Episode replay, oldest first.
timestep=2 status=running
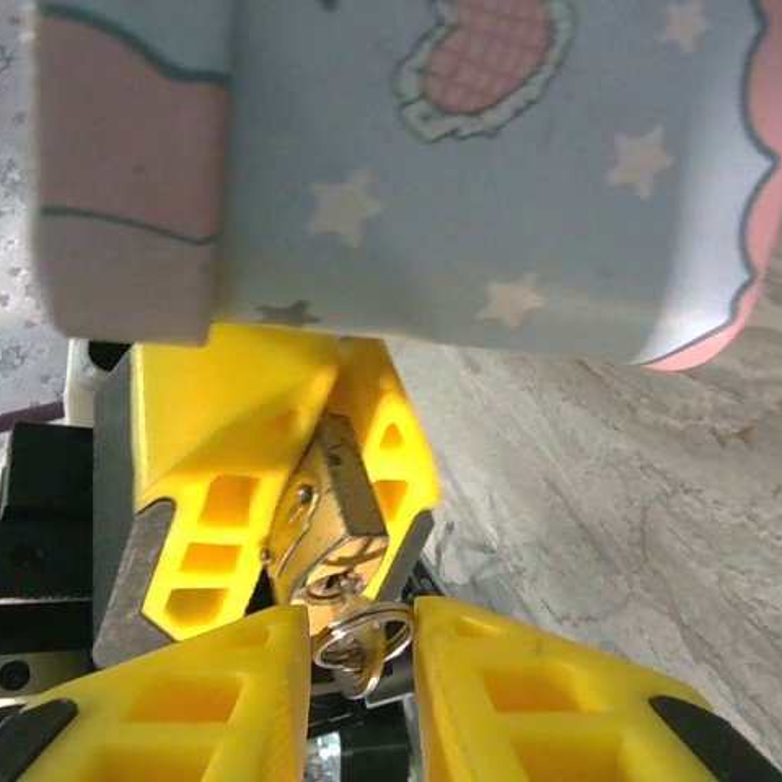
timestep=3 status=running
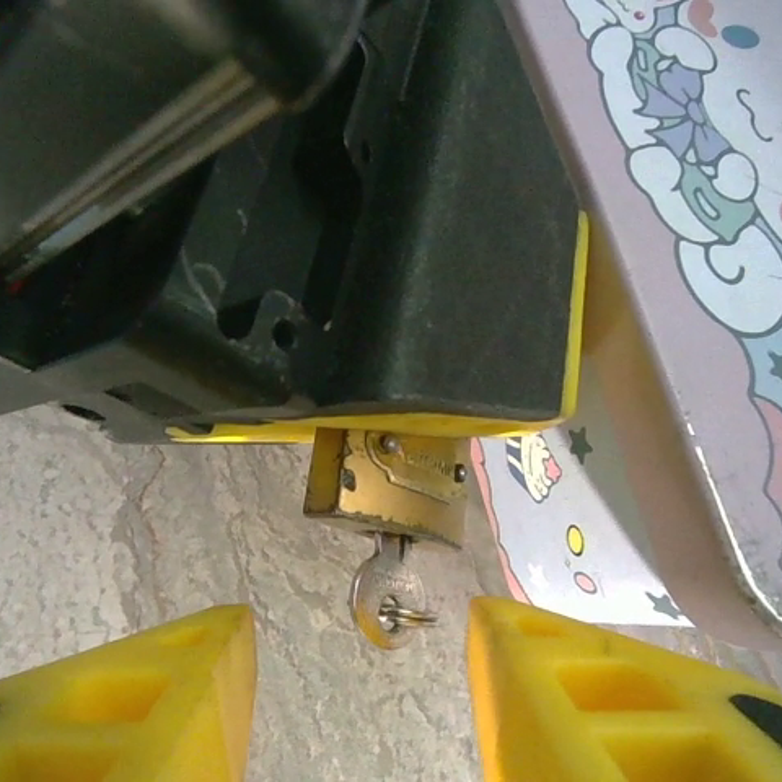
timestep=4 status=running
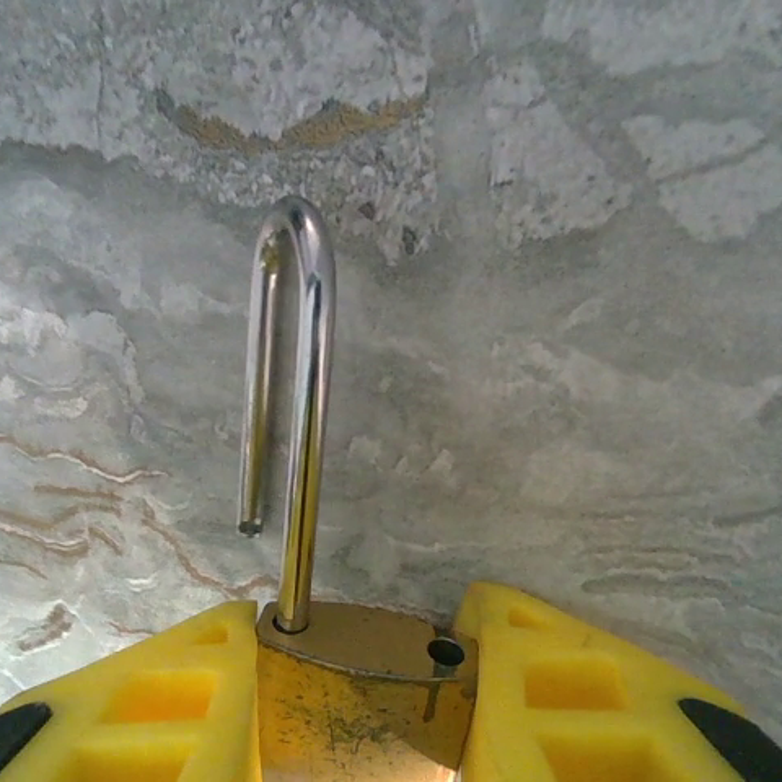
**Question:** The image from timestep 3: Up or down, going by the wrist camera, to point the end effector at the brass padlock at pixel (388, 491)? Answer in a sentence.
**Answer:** To point straight at the brass padlock at pixel (388, 491), the robot's hand shifts in its camera picture up.

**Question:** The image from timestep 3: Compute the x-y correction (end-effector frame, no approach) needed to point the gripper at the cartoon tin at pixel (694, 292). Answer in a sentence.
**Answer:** The end effector points straight at the cartoon tin at pixel (694, 292) after shifting 0.055 metres to the right and 0.042 metres up.

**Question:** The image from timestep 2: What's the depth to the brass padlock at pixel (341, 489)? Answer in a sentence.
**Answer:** In camera coordinates, the brass padlock at pixel (341, 489) has a depth of 0.099 metres.

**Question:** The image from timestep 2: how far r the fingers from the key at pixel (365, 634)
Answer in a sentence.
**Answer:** The gap from the gripper tips to the key at pixel (365, 634) is around 0.006 metres.

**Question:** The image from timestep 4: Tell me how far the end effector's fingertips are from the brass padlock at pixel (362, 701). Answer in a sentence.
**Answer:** The gap between the jaw tips and the brass padlock at pixel (362, 701) is about 0.019 metres.

